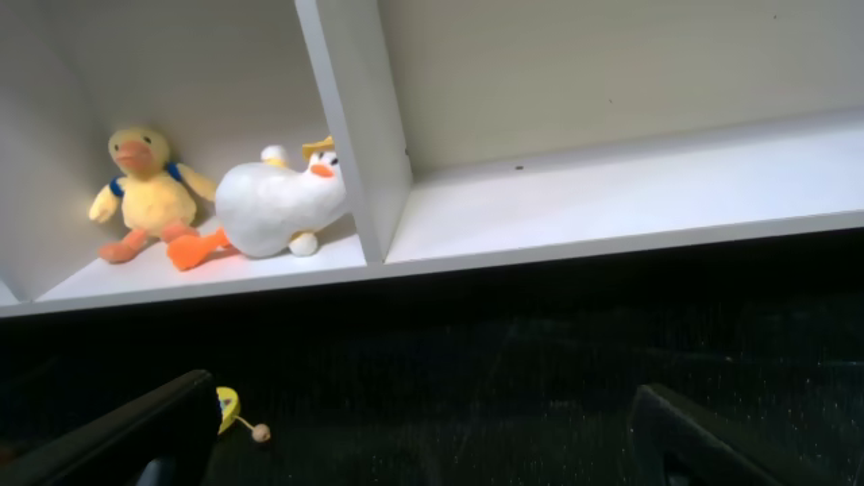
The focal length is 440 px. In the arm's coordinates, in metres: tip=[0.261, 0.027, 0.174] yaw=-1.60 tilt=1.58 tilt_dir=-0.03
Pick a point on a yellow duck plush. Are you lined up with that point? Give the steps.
Yellow duck plush: pixel (142, 192)
Where the gripper would land if lowered straight down: below the picture
Error right in the picture ≈ -0.292 m
Error up in the picture ≈ 0.320 m
Picture right, in the arm's axes = (cos(yaw), sin(yaw)) = (cos(-1.60), sin(-1.60)) = (-0.029, -1.000)
Picture up, in the arm's axes = (-sin(yaw), cos(yaw)) = (1.000, -0.029)
Move = error right × picture right + error up × picture up = -0.292 × (-0.029, -1.000) + 0.320 × (1.000, -0.029) = (0.328, 0.283) m
New position = tip + move = (0.261, 0.027) + (0.328, 0.283) = (0.589, 0.310) m
Distance to move = √(0.328² + 0.283²) = 0.433 m
Lined up (within 0.02 m)? 0.433 ≥ 0.02, so no
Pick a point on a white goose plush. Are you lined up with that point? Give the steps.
White goose plush: pixel (277, 203)
Where the gripper would land if lowered straight down: below the picture
Error right in the picture ≈ -0.129 m
Error up in the picture ≈ 0.238 m
Picture right, in the arm's axes = (cos(yaw), sin(yaw)) = (cos(-1.60), sin(-1.60)) = (-0.029, -1.000)
Picture up, in the arm's axes = (-sin(yaw), cos(yaw)) = (1.000, -0.029)
Move = error right × picture right + error up × picture up = -0.129 × (-0.029, -1.000) + 0.238 × (1.000, -0.029) = (0.242, 0.122) m
New position = tip + move = (0.261, 0.027) + (0.242, 0.122) = (0.503, 0.149) m
Distance to move = √(0.242² + 0.122²) = 0.271 m
Lined up (within 0.02 m)? 0.271 ≥ 0.02, so no
